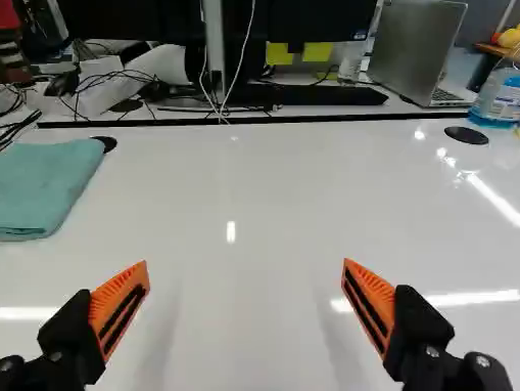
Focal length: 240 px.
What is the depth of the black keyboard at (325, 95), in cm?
66.3
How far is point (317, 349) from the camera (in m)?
0.22
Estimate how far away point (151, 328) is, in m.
0.23
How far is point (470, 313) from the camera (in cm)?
24.4
